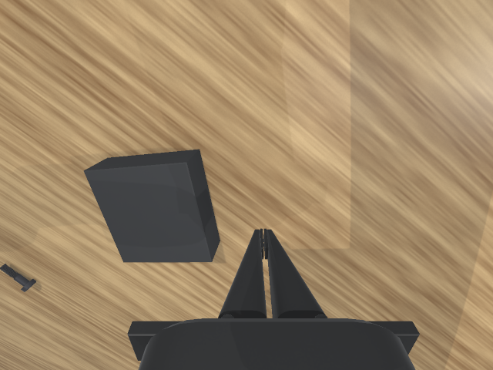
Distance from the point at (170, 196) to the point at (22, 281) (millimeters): 260 millimetres
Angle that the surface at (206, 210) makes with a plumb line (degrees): 0 degrees
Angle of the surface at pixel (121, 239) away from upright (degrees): 90 degrees
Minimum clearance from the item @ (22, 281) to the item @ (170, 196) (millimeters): 167 millimetres
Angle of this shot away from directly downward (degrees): 28 degrees
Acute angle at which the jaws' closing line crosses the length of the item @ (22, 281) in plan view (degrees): 48 degrees
